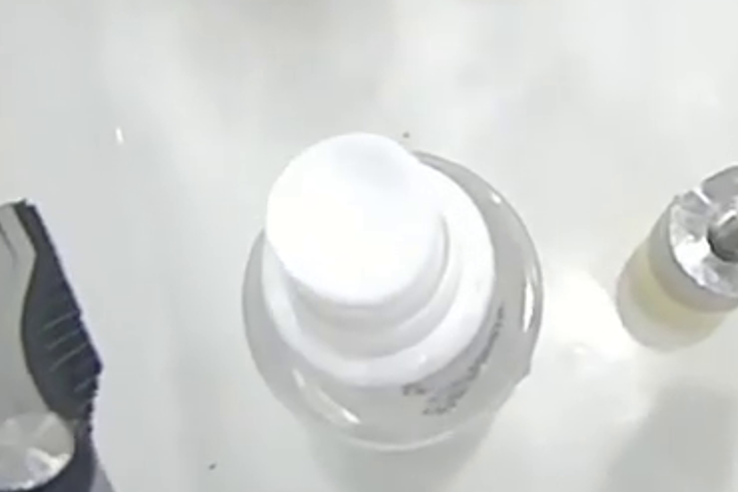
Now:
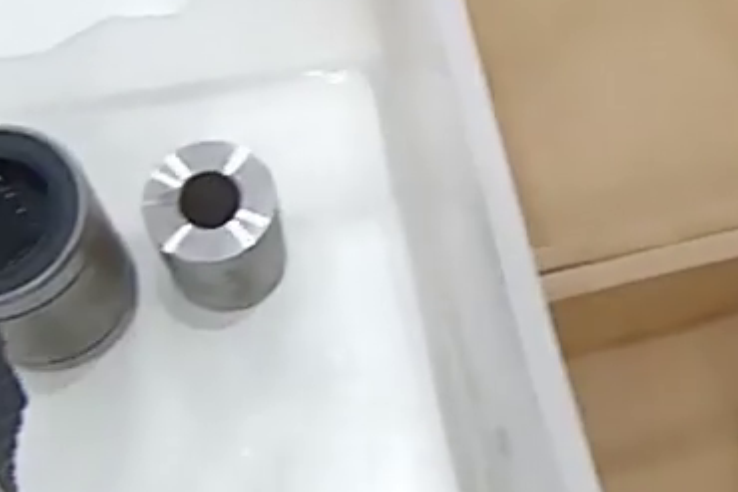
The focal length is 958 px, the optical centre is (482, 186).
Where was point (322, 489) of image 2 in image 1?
[637, 70]
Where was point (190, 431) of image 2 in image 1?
[467, 12]
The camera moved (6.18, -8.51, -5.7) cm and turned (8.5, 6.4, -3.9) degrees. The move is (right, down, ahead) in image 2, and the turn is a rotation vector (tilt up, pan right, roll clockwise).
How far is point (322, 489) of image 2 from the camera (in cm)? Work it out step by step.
Match in image 1: (637, 70)
Lens distortion: small
Without the rotation = (637, 70) rotated by (-8.5, -6.4, 3.9) degrees = (531, 220)
Disparity in y = 220 - 489 = -269 px
Pixels from centre = 220 - 186 = 34 px
Depth = (focal length * move down - pixels from centre * move ahead) / disparity = (958 * (-8.51) - 34 * (-5.7)) / (-269) = (-8152.58 - (-193.8)) / (-269) = -7958.78 / (-269) = 29.6 cm
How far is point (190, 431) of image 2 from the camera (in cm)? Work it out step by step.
Match in image 1: (467, 12)
Lens distortion: small
Without the rotation = (467, 12) rotated by (-8.5, -6.4, 3.9) degrees = (367, 151)
Disparity in y = 151 - 431 = -280 px
Pixels from centre = 151 - 186 = -35 px
Depth = (focal length * move down - pixels from centre * move ahead) / disparity = (958 * (-8.51) - (-35) * (-5.7)) / (-280) = (-8152.58 - 199.5) / (-280) = -8352.08 / (-280) = 29.8 cm
